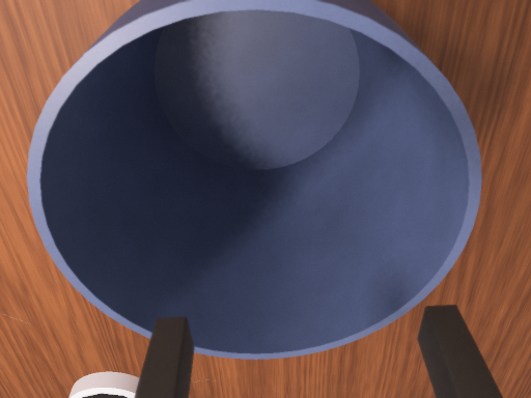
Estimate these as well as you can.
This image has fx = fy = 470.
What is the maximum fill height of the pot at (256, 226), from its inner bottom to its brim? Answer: 137 millimetres
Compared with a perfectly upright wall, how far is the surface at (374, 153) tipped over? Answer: 9°
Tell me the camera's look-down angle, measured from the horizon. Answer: 54°
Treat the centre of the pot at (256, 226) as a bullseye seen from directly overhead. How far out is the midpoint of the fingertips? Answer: 21 millimetres
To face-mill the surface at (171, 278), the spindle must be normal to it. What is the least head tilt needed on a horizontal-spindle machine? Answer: 1°
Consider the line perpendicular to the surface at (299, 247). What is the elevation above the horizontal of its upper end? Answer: 5°
